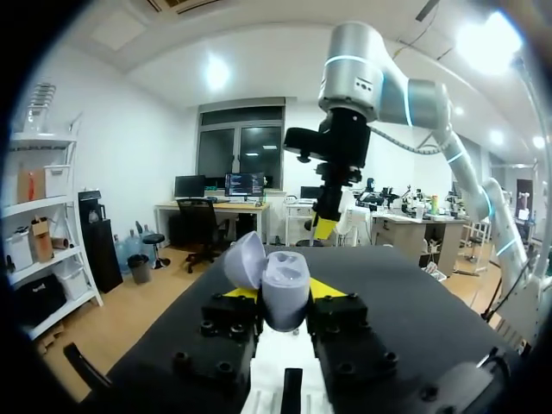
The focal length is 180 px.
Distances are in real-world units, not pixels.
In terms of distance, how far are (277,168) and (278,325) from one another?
3029mm

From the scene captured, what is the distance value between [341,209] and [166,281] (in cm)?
186.2

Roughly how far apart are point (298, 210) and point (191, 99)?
8.501ft

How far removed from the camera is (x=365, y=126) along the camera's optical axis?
0.703 ft

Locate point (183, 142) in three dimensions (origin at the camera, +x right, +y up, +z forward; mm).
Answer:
(-1834, 1242, 2769)

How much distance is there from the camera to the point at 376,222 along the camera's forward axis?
5.766ft

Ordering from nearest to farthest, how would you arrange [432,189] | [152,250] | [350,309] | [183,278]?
1. [350,309]
2. [183,278]
3. [152,250]
4. [432,189]

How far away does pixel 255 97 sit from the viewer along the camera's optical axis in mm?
2749

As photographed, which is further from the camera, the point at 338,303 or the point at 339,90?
the point at 339,90

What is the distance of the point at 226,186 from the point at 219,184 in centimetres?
69.4

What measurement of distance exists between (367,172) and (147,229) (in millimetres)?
3433

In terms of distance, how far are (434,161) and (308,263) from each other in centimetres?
311.4

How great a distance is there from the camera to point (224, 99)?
8.510 feet

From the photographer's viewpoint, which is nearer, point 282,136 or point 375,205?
point 375,205

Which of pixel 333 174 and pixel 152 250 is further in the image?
pixel 152 250

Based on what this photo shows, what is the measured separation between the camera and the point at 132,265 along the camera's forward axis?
1.345 meters

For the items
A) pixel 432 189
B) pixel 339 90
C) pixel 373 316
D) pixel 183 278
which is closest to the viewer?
pixel 339 90

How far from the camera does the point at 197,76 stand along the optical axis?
1.725 metres

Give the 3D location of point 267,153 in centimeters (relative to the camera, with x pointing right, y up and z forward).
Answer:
(-28.0, 97.8, 300.3)

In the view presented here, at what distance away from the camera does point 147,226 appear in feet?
6.615

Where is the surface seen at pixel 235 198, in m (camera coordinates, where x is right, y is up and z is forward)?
(-0.728, 0.181, 2.625)

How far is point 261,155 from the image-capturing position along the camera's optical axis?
3020 millimetres

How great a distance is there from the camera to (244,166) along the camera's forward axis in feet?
10.092
